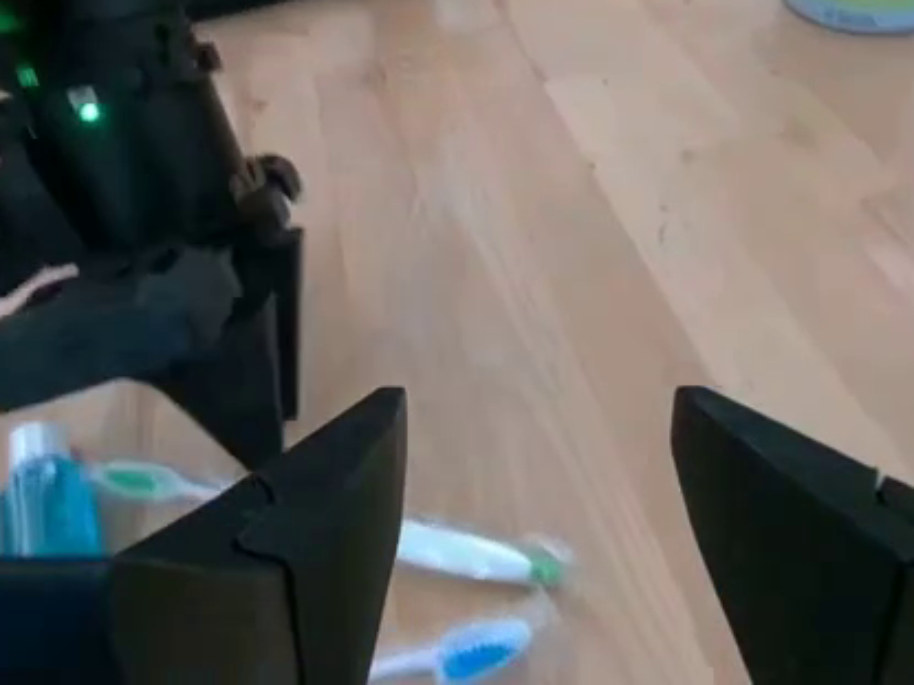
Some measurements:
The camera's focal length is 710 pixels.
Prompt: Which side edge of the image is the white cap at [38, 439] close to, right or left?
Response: left

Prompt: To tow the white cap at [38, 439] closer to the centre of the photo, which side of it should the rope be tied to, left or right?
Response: right

